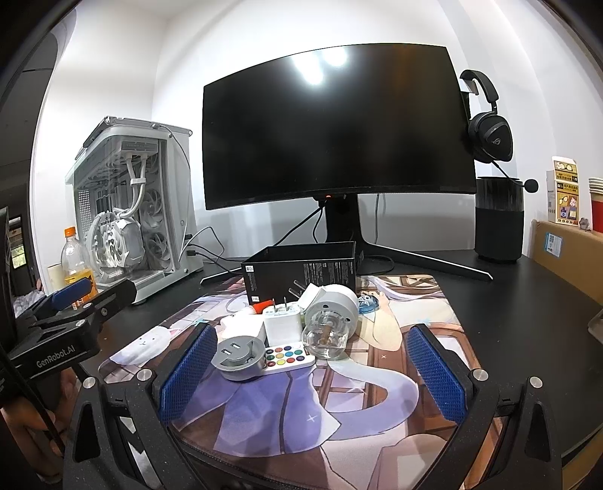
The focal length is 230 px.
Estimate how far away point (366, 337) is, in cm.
25.0
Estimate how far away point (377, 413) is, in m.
0.146
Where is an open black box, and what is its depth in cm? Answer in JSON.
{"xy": [302, 270], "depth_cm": 32.4}
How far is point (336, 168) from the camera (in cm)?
41.9
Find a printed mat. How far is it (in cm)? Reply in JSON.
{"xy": [377, 377], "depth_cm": 18.6}
